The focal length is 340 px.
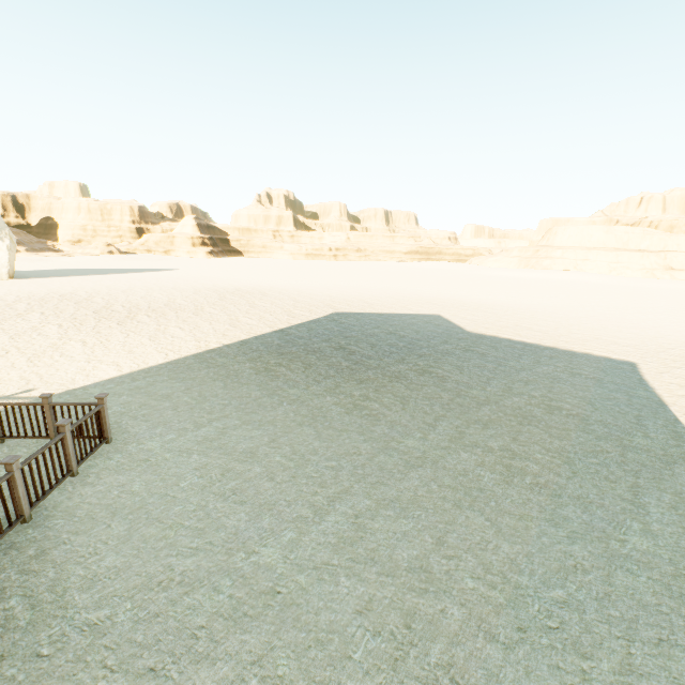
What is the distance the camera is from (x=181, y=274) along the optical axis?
40.5m

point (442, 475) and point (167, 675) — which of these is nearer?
point (167, 675)

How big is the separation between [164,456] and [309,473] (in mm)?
2793

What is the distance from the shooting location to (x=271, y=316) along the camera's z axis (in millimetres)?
19250

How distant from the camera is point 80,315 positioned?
1766 cm

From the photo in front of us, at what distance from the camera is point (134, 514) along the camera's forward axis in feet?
16.6

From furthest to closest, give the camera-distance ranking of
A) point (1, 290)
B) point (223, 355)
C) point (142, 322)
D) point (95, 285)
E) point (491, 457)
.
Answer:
point (95, 285)
point (1, 290)
point (142, 322)
point (223, 355)
point (491, 457)

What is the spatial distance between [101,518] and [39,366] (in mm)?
8323

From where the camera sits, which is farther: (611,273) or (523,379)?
(611,273)

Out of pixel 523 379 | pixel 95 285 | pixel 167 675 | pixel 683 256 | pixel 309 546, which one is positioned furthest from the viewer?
pixel 683 256

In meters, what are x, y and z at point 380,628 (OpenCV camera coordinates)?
(0.41, 3.07, 3.67)

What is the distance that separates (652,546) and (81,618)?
7.29m

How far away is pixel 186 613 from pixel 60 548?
6.95 feet

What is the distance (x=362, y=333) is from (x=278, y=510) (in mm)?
11540

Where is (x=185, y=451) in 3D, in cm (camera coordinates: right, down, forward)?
(-304, 210, 663)

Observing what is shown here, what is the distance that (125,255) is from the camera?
216 ft

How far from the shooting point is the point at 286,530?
4891 mm

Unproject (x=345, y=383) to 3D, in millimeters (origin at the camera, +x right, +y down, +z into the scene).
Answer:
(80, 1228, 10203)

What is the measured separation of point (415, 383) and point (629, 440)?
511 cm

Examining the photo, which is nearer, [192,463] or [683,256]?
[192,463]

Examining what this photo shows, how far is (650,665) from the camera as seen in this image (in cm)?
344

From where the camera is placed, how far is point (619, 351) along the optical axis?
48.8ft

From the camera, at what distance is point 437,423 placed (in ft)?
26.5
